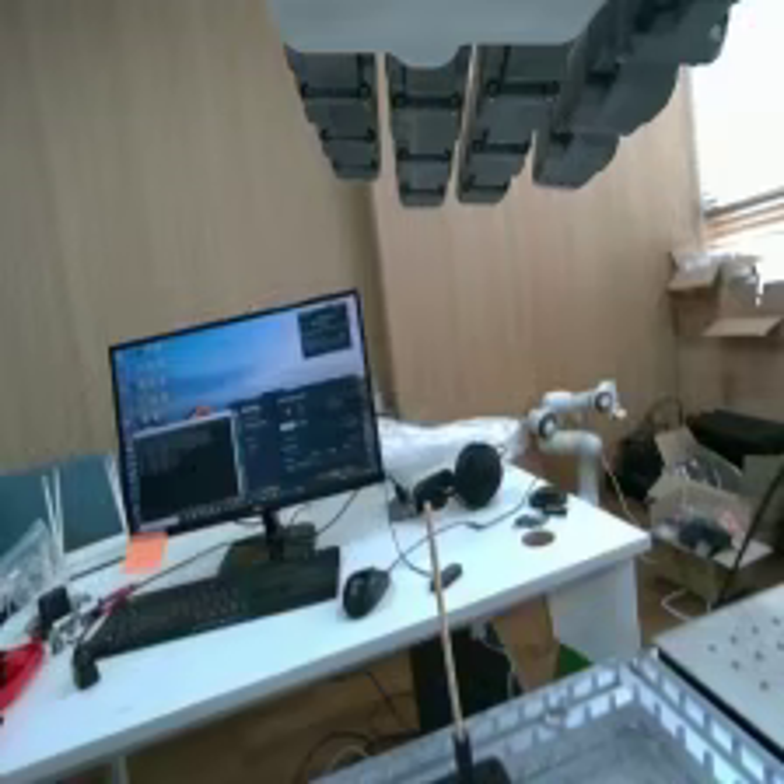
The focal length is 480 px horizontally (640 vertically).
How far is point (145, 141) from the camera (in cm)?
255.0
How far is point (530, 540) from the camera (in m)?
0.871
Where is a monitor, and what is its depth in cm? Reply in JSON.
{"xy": [271, 411], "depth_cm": 103.8}
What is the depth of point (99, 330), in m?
2.521
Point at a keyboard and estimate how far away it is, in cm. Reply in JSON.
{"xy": [267, 589], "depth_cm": 87.0}
